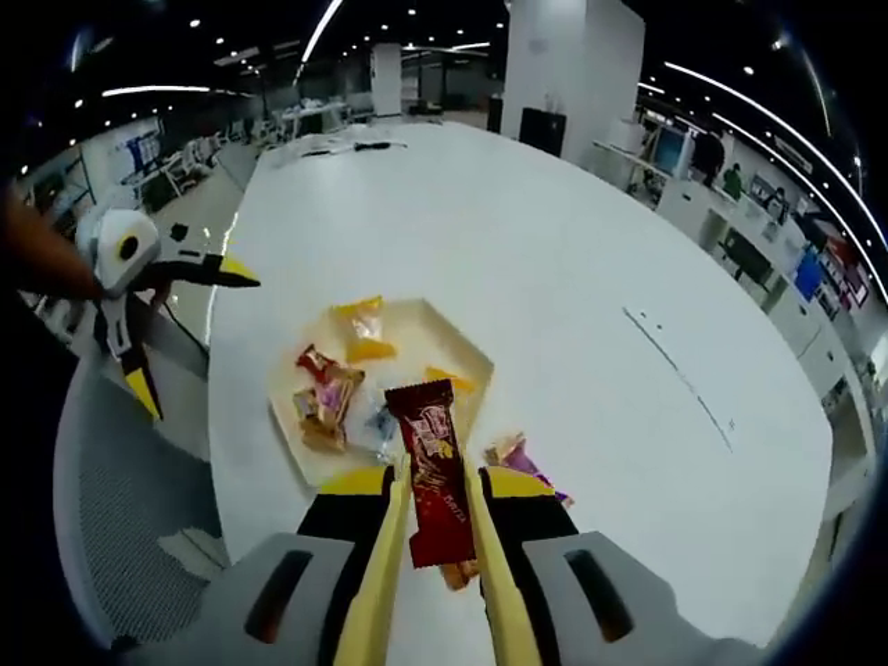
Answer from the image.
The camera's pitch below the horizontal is 49 degrees.
